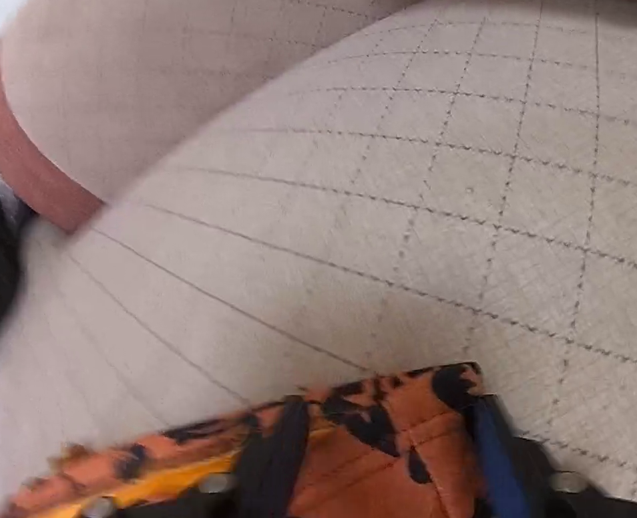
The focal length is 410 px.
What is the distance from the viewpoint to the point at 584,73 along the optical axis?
0.509ft

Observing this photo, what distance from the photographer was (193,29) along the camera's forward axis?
231 mm

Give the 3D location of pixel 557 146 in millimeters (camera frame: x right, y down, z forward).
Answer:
(98, -49, 147)

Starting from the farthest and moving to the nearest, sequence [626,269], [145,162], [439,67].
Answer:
[145,162] → [439,67] → [626,269]

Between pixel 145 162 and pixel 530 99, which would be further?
pixel 145 162

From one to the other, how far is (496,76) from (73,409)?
0.331m

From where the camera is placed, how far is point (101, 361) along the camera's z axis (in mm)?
239

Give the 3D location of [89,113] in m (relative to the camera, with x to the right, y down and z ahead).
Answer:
(-0.173, -0.107, 0.256)

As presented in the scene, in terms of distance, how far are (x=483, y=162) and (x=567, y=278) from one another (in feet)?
0.208

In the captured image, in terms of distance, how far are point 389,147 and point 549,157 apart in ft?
0.249

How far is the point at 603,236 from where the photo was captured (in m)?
0.122

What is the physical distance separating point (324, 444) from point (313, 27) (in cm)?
24.1

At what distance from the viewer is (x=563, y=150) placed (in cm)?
14.5

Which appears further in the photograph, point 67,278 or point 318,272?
point 67,278

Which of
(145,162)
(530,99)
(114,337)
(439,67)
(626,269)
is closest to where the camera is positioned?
(626,269)

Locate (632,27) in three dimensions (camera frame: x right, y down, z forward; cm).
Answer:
(16.6, -13.7, 15.2)

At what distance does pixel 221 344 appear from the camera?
0.189 meters

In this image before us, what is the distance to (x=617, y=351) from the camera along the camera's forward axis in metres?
0.104

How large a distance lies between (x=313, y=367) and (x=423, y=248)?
64 mm

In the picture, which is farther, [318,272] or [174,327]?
[174,327]

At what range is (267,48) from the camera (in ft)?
0.808

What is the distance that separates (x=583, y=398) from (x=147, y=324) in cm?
22.1

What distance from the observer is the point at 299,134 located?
232 millimetres
